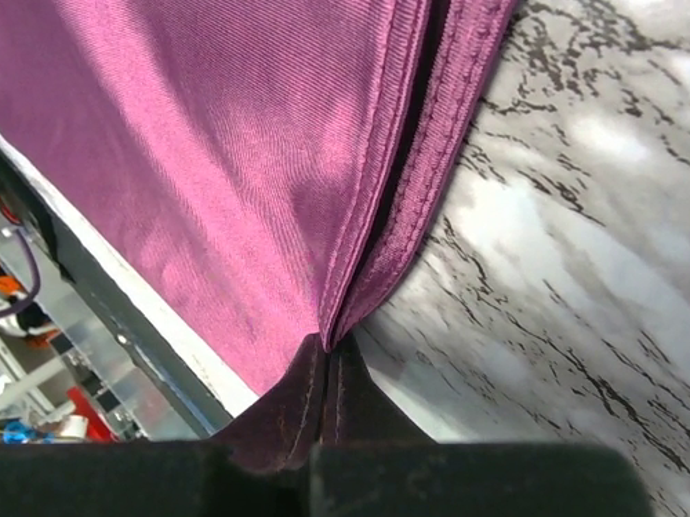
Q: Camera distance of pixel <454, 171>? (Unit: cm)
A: 8.7
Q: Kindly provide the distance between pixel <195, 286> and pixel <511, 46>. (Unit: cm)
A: 15.3
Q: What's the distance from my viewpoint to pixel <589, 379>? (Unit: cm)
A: 9.1
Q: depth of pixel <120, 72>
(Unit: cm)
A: 14.1
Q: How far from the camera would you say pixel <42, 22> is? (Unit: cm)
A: 15.9
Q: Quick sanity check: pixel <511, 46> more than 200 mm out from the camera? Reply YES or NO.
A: NO
